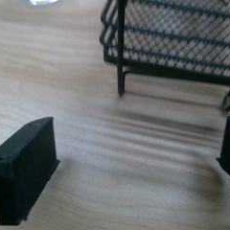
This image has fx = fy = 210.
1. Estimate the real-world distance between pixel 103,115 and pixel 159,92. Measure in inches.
Estimated: 1.5 inches.
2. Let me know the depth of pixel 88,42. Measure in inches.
It's 6.1 inches away.
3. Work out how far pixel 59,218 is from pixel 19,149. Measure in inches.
roughly 1.7 inches
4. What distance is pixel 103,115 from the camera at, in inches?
Its depth is about 4.8 inches.
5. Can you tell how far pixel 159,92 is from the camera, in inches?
It's about 5.1 inches away.
